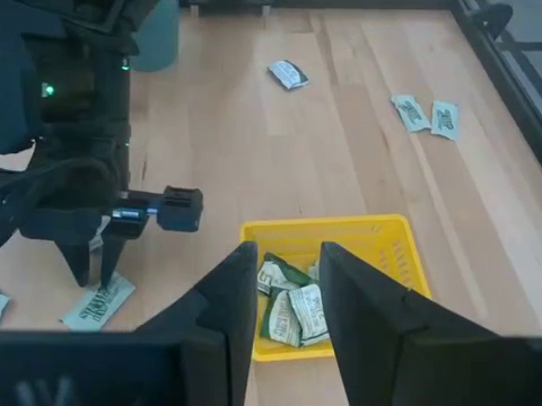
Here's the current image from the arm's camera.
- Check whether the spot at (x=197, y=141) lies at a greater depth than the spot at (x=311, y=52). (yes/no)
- No
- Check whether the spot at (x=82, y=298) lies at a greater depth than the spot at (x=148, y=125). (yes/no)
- No
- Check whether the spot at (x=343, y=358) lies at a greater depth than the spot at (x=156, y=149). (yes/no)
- No
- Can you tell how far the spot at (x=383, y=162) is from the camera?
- Roughly 44.0 cm
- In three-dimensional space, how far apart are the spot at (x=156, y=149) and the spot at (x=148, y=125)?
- Roughly 3.6 cm
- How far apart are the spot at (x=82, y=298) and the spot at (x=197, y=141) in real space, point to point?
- Roughly 20.5 cm
